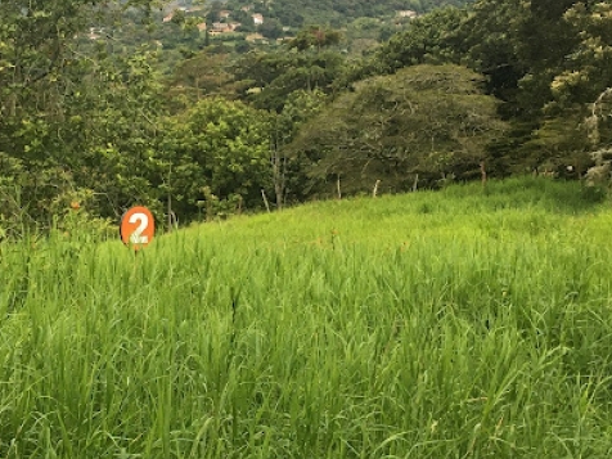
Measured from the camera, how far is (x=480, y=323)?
365 cm

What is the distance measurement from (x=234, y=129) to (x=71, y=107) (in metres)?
12.1

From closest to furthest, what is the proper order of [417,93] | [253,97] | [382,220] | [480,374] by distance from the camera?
[480,374], [382,220], [417,93], [253,97]

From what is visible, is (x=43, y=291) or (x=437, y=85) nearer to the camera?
(x=43, y=291)

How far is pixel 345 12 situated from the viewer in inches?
2534

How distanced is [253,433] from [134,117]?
11.7 meters

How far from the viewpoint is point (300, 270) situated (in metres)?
4.40

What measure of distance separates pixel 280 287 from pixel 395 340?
33.3 inches

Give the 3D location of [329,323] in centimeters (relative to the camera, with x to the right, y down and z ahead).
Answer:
(10, 42, 327)

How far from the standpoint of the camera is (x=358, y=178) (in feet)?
54.0

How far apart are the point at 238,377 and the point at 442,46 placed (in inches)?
848

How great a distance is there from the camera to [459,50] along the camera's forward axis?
22.0 m

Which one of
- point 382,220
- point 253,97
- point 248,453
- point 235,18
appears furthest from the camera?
point 235,18

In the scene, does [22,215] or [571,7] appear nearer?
[22,215]

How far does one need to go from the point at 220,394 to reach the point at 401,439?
582 mm

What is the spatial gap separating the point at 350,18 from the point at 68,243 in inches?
2380

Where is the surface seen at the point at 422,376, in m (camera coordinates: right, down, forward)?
(0.41, 0.52, 2.62)

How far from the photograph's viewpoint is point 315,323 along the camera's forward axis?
10.2ft

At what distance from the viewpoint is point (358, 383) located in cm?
256

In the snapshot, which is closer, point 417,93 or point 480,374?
point 480,374

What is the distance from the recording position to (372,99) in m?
15.2

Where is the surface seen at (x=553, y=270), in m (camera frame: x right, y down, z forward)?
(1.64, 0.25, 4.92)

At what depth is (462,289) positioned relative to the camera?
4.47 m
